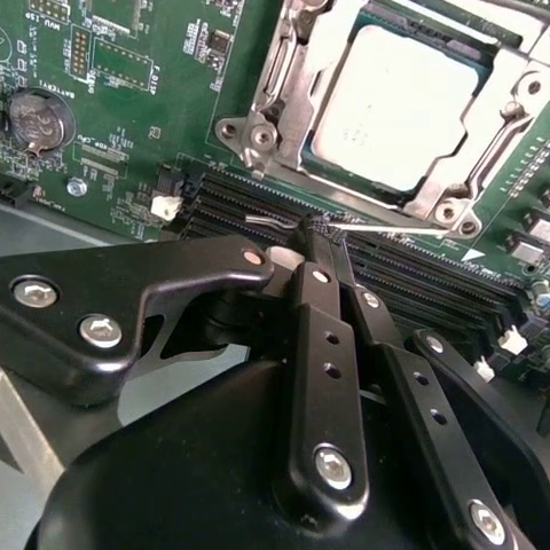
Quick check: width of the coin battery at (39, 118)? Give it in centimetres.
2.5 cm.
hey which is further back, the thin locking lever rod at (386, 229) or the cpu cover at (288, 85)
The thin locking lever rod.
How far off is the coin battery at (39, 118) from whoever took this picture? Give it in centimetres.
16.2 cm.
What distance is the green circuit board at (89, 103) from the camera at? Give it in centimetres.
16.2 cm.
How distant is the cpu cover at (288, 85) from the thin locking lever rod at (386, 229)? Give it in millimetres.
65 mm.
